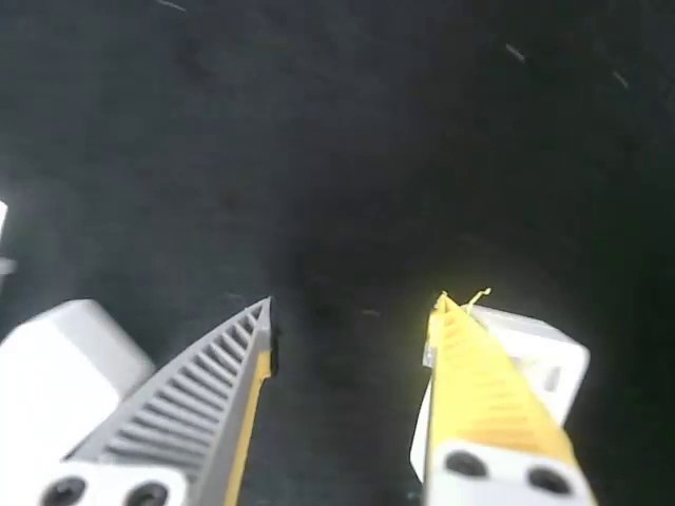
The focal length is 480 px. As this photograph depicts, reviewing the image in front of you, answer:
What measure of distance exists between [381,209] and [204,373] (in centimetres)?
6.3

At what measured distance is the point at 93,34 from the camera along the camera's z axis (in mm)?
130

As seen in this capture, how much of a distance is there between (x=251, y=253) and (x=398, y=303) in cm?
4.3

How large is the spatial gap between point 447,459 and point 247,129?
0.310 ft

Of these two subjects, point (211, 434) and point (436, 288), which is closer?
point (211, 434)

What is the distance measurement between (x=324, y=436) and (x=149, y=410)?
0.215 ft

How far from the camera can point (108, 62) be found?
0.429 ft

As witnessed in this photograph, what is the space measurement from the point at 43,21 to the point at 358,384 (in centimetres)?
13.3

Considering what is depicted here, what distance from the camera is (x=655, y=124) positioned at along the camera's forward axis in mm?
127

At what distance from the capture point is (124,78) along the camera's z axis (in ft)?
0.429

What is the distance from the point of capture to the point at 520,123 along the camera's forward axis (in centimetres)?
12.7

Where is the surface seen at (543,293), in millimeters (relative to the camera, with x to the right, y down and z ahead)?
(60, 13, 132)

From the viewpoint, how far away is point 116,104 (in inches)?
5.18

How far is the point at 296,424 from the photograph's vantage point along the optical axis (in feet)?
0.456

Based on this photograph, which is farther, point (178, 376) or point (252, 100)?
point (252, 100)

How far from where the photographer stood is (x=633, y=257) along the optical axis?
0.130m

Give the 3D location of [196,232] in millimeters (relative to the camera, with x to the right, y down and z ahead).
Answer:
(-36, -4, 133)

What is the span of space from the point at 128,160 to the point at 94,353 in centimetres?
5.2

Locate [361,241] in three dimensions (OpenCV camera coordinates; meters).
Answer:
(0.010, -0.001, 0.132)

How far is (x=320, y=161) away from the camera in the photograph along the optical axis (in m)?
0.130

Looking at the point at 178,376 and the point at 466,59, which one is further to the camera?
the point at 466,59
